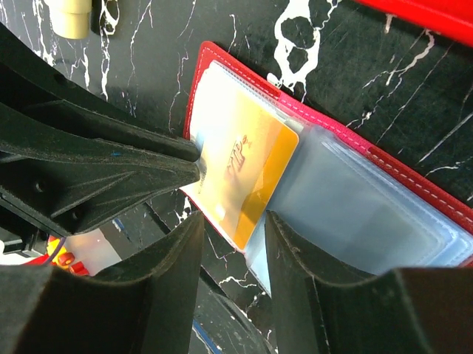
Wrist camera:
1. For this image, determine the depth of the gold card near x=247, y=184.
6.0 in
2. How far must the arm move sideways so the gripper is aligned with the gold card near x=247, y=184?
Right 0.3 in
